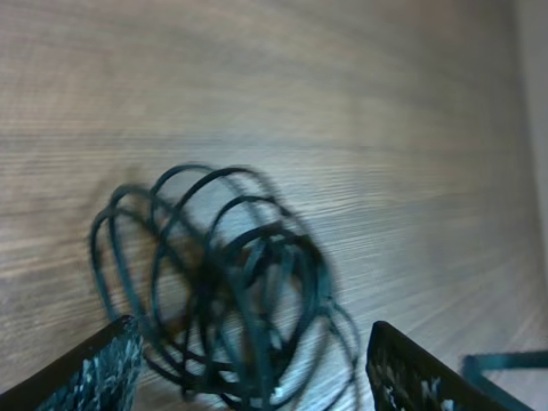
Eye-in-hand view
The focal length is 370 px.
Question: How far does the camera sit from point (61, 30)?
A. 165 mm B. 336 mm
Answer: A. 165 mm

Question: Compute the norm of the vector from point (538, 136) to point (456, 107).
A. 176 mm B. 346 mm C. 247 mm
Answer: B. 346 mm

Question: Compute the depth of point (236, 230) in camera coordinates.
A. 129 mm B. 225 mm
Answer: B. 225 mm

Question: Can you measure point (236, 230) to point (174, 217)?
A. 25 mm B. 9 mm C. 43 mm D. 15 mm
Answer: C. 43 mm

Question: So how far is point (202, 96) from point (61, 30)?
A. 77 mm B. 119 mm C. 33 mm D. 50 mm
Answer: A. 77 mm

